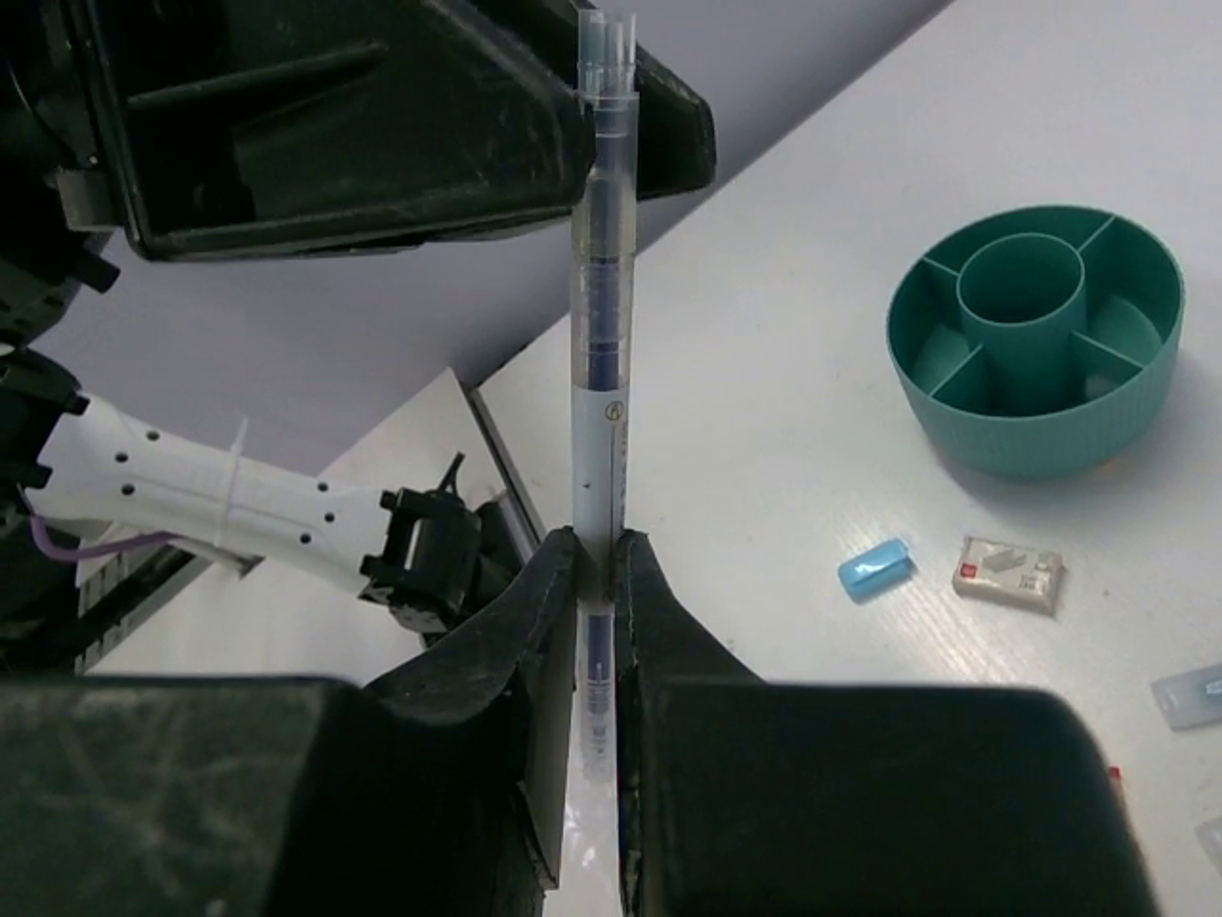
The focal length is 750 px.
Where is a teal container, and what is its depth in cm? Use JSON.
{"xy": [1033, 325], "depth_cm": 38.4}
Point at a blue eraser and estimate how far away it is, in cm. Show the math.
Pixel: (884, 564)
Edge pixels: (843, 586), (908, 553)
Apparent size = √((908 − 843)² + (586 − 553)²) = 73 px
True size ≈ 4.5 cm
Depth = focal length × true size / apparent size = 750 × 4.5 / 73 = 46.2 cm
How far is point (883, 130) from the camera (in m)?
0.667
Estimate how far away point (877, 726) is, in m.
0.033
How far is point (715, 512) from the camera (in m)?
0.561
